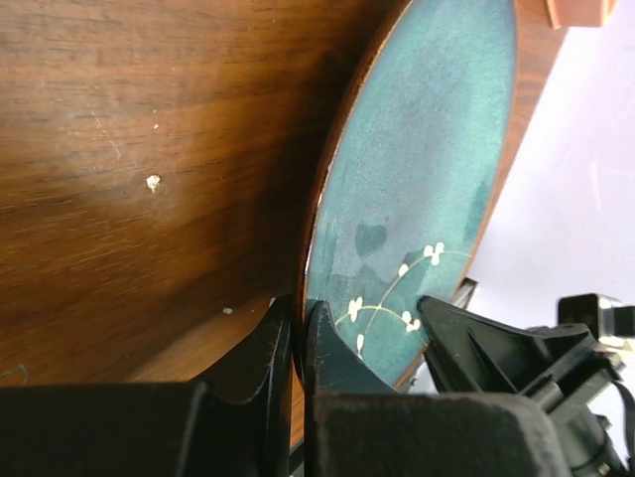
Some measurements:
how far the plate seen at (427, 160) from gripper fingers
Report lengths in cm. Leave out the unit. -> 11
